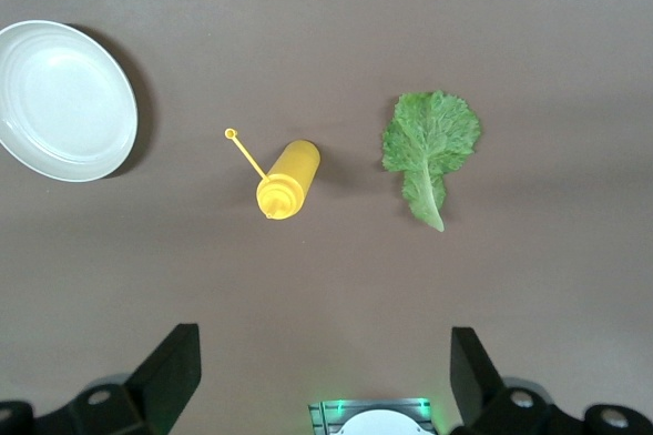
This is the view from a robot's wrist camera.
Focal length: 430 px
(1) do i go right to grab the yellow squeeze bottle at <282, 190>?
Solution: no
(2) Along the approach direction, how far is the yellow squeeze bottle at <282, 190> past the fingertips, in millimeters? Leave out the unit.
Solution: 253
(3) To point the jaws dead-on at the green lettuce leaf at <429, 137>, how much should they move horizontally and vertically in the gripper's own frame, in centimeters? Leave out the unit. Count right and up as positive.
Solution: (10.1, 7.0)
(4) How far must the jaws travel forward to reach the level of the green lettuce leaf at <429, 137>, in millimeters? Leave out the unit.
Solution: 365
